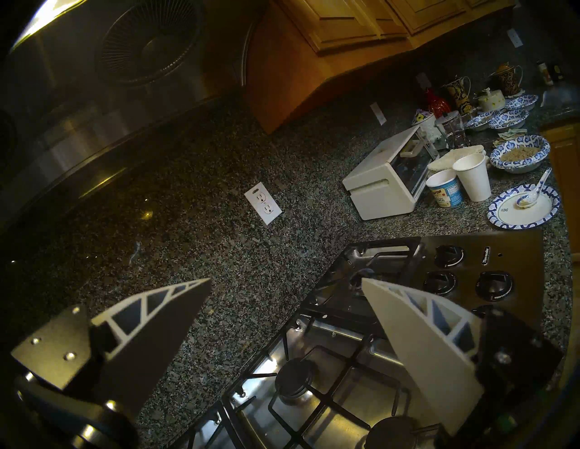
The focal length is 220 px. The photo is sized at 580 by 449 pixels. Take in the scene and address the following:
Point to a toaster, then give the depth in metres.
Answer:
(389, 175), 0.658 metres

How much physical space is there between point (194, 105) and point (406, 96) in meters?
1.305

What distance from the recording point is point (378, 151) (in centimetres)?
84.2

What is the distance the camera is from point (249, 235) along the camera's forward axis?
24.08 inches

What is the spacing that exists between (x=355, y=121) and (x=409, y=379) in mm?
930

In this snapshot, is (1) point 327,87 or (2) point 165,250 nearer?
(2) point 165,250

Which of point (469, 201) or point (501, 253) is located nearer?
point (501, 253)

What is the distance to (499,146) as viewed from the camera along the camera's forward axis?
21.68 inches

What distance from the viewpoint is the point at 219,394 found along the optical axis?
50.8 cm

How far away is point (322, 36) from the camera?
437mm

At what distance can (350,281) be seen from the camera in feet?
1.880

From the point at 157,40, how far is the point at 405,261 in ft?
2.189

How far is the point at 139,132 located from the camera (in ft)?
1.480

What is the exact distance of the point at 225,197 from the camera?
589 mm

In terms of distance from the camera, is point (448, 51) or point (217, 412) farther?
point (448, 51)

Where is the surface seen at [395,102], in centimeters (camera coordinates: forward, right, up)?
(114.9, 61.2, 67.2)

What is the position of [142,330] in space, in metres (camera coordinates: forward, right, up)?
(0.065, -0.047, -0.035)

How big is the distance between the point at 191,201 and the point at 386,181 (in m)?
0.579
